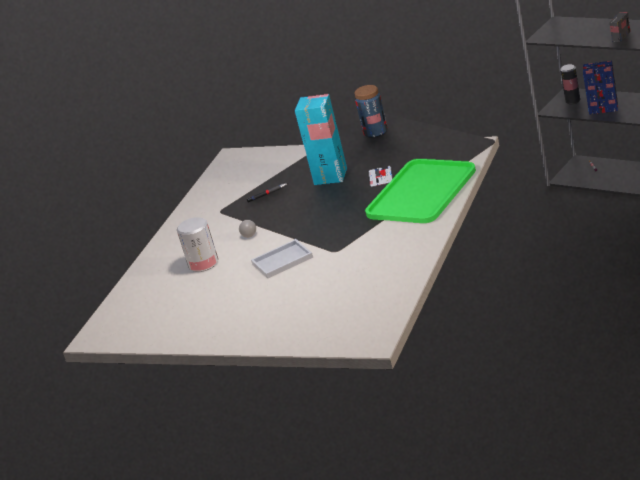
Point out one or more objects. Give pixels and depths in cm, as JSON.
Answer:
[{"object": "tray", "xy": [421, 191], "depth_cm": 348.0}, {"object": "card", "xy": [380, 176], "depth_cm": 359.9}]

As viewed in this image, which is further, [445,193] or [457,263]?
[457,263]

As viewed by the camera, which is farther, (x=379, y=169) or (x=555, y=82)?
(x=555, y=82)

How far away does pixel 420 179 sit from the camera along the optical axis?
3533 mm

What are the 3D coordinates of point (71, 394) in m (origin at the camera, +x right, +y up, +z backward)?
(-0.821, -0.510, -4.785)

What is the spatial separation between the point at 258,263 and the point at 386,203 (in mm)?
350

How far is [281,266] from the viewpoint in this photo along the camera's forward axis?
330.6 cm

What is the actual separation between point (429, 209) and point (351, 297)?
366 millimetres

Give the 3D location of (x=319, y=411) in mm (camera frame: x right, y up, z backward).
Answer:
(-2, -520, -4393)

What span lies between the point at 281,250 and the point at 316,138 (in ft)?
1.108

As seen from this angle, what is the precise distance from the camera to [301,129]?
3.562m

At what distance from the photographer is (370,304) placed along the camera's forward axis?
122.42 inches

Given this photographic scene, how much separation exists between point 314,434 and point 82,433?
0.785 metres

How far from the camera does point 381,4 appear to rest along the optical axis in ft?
23.544

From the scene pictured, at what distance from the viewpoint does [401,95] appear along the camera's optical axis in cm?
620.7

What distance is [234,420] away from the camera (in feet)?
14.608

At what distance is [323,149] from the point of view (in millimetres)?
3581

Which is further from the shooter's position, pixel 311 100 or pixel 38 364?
pixel 38 364
